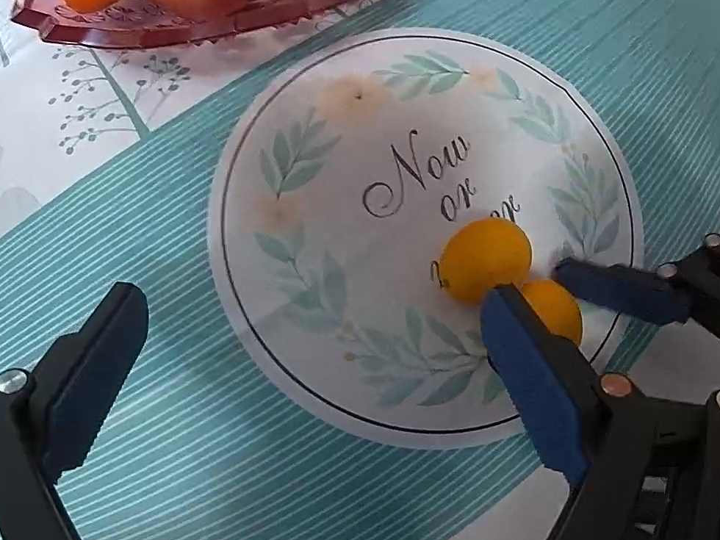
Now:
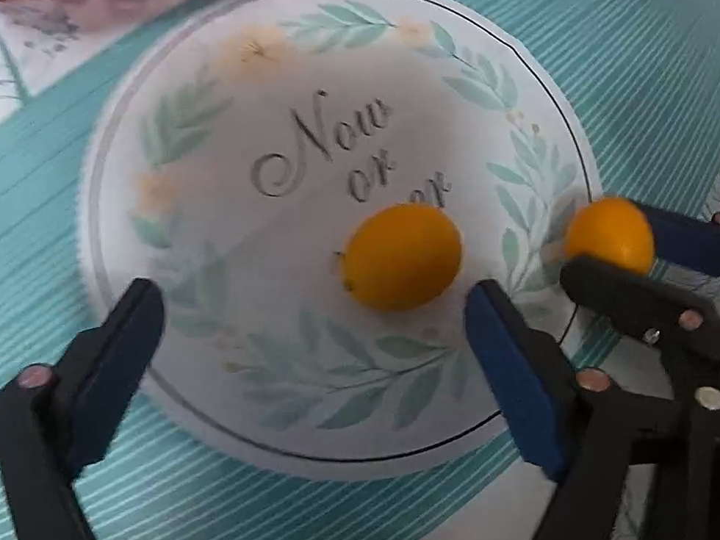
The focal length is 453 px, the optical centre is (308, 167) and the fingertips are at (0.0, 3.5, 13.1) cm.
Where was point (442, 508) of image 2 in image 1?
[519, 472]
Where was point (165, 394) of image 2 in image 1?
[293, 381]
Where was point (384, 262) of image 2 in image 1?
[476, 265]
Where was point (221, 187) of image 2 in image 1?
[336, 210]
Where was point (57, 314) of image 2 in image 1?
[190, 320]
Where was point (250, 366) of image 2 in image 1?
[365, 355]
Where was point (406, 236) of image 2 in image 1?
[486, 246]
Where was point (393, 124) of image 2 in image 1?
[472, 157]
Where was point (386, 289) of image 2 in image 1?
[477, 286]
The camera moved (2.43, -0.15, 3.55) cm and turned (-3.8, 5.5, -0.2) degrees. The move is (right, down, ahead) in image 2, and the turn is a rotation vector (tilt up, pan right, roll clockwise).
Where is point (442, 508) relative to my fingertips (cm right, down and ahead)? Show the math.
Match in image 1: (519, 472)
Lens distortion: noticeable, but triangulation still works here
Without the rotation = (519, 472) rotated by (3.8, -5.5, 0.2) degrees = (460, 420)
Shift in y = 420 - 508 = -88 px
Pixels from centre = 420 - 167 = 253 px
Depth = (focal length * move down - pixels from centre * move ahead) / shift = (453 * (-0.15) - 253 * 3.55) / (-88) = (-67.95 - 898.15) / (-88) = -966.1 / (-88) = 11.0 cm
Right of the camera: about 4.3 cm
Down from the camera: about 11.0 cm
Offset = (right, down, depth) - fingertips = (4.3, 11.0, 11.0) - (0.0, 3.5, 13.1) = (4.3, 7.5, -2.1) cm
Between the fingers? no
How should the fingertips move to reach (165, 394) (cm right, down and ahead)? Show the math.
Match in image 1: (293, 381)
Lens distortion: too large to triangulate
Depth by eye: about 12.8 cm
Right of the camera: about -4.6 cm
Down from the camera: about 7.3 cm
Offset = (right, down, depth) - fingertips = (-4.6, 7.3, 12.8) - (0.0, 3.5, 13.1) = (-4.6, 3.8, -0.3) cm
Between the fingers? no
